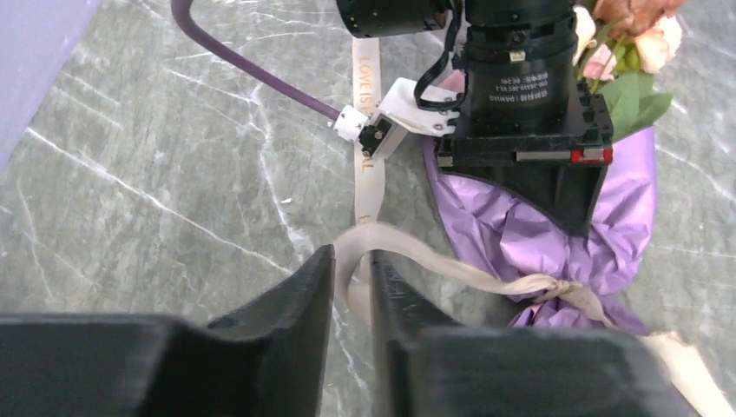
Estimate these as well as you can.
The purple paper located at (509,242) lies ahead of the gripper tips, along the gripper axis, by 5.9 cm.
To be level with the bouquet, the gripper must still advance 20.6 cm.
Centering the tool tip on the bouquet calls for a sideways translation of 20.5 cm right.
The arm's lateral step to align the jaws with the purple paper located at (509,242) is 9.9 cm right.
